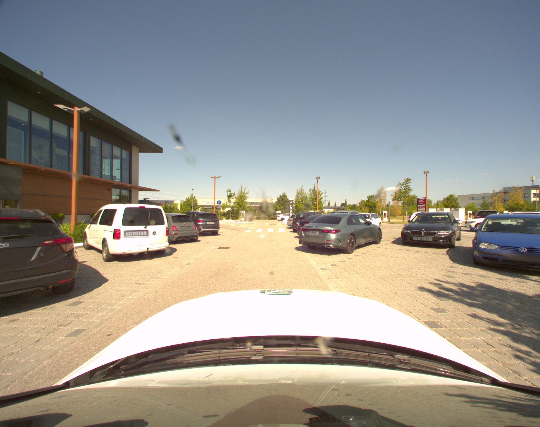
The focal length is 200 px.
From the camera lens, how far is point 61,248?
10.9 ft

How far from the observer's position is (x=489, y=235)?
5.52 m

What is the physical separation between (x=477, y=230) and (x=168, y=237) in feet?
33.0

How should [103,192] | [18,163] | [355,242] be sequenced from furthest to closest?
[103,192] → [18,163] → [355,242]

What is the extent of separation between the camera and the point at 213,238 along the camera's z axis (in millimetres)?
12383

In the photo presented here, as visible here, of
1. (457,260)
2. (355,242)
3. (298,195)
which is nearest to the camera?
(457,260)

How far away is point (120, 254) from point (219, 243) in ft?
16.2

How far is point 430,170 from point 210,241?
24.4m

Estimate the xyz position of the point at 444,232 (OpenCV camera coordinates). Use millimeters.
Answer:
(6906, 814, 8191)

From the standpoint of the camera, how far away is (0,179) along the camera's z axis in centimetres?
1069

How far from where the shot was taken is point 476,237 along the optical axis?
5700 mm

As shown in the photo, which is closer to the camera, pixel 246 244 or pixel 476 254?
pixel 476 254

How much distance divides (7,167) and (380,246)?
1964 cm

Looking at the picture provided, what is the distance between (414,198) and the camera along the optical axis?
2735cm

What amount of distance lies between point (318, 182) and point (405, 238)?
18.3 m

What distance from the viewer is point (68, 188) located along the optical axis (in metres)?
15.4

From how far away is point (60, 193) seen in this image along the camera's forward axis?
14829 mm

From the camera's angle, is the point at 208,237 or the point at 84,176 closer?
the point at 208,237

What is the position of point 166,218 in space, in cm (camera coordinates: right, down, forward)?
(-379, 22, 716)

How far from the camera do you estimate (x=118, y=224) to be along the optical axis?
604 cm

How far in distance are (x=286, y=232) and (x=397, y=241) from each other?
7729mm

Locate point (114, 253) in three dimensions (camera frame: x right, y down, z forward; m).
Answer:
(-4.73, 1.20, 6.02)

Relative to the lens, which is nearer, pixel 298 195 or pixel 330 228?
pixel 330 228
